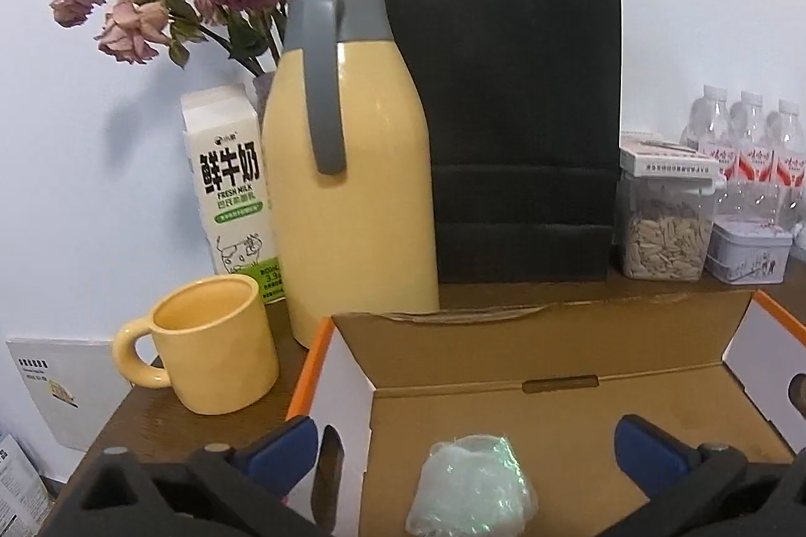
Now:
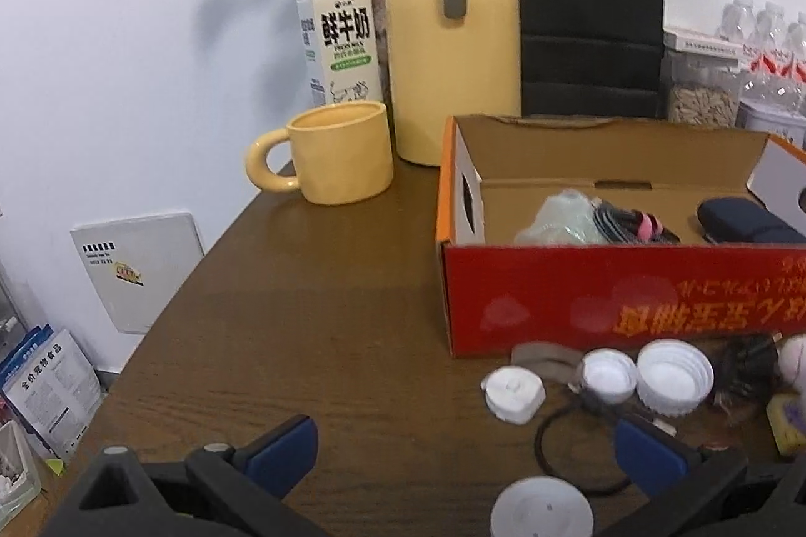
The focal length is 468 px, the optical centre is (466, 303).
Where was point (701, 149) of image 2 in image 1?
[664, 325]
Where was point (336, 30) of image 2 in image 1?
[218, 174]
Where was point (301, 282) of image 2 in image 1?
out of view
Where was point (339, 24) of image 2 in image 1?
[221, 166]
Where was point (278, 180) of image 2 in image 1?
[151, 374]
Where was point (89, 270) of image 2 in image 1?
[26, 383]
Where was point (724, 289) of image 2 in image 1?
out of view
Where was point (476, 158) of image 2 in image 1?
[366, 363]
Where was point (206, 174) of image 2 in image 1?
[125, 304]
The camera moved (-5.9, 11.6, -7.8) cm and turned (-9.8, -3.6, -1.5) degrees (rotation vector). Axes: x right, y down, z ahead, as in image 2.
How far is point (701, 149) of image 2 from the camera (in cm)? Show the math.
Match in image 1: (664, 325)
Lens distortion: too large to triangulate
Estimated depth ≈ 39.4 cm
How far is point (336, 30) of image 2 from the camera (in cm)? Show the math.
Match in image 1: (218, 174)
Lens distortion: too large to triangulate
Estimated depth ≈ 45.4 cm
